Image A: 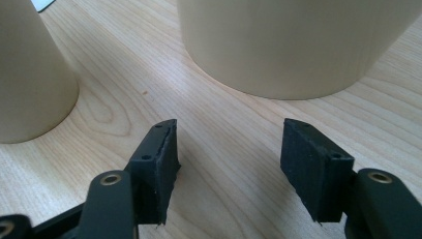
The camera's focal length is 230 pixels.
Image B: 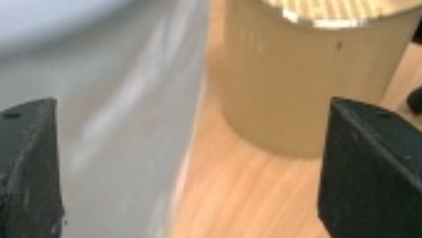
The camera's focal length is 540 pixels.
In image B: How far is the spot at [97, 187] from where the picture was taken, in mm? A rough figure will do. 150
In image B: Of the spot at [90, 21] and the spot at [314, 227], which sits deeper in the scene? spot at [314, 227]
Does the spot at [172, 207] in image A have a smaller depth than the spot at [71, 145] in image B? yes
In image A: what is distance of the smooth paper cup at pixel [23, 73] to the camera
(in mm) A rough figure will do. 93
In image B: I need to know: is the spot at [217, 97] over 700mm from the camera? no
